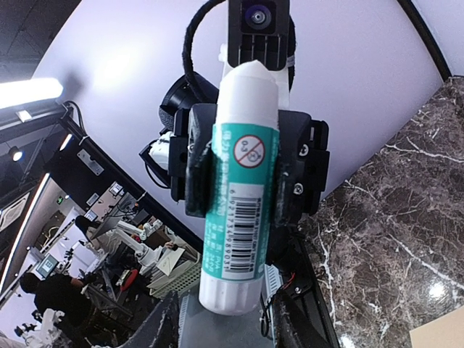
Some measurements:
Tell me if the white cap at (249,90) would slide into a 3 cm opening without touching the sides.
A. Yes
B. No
A. Yes
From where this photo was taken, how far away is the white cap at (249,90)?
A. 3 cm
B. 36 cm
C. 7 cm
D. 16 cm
C. 7 cm
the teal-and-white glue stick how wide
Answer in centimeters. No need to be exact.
2 cm
